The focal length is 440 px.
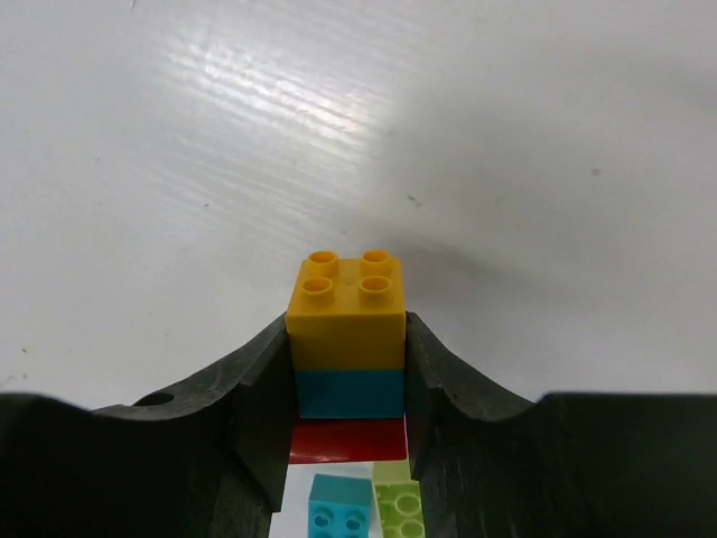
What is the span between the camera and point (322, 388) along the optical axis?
12.3cm

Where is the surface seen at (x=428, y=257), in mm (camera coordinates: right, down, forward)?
(28, -4, 202)

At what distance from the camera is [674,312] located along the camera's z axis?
19.9 centimetres

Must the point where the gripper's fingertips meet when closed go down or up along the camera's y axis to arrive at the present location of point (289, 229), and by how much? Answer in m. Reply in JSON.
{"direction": "up", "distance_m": 0.036}

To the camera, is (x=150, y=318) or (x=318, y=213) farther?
(x=150, y=318)

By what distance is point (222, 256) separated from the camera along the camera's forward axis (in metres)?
0.209

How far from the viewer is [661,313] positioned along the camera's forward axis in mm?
200

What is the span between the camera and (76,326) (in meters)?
0.225

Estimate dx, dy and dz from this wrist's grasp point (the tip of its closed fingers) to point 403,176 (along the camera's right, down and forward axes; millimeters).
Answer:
(21, -58, 45)

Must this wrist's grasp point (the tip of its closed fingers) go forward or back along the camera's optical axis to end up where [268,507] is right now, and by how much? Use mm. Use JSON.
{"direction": "back", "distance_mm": 52}

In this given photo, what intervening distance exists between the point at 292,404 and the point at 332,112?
123mm

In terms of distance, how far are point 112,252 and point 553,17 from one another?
0.223 meters

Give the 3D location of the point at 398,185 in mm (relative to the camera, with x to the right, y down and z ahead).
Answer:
(13, -35, 195)

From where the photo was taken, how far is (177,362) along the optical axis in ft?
0.741

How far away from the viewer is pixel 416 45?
0.590 ft

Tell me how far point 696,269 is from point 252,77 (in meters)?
0.213

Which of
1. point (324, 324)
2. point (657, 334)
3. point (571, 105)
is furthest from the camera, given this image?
point (657, 334)

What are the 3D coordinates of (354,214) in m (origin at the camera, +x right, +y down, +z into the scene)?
(-0.006, -0.023, 0.199)

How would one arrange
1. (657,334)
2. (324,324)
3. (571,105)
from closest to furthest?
(324,324), (571,105), (657,334)

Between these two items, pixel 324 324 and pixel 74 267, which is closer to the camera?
pixel 324 324

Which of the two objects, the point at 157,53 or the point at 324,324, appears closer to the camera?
the point at 324,324

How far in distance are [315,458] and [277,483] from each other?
0.028 m

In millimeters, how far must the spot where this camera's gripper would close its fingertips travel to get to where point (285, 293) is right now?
71

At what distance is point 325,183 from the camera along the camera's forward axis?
19.7 cm

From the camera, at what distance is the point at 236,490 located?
0.075 metres

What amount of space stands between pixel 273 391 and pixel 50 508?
2.57 inches

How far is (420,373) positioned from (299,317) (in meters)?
0.036
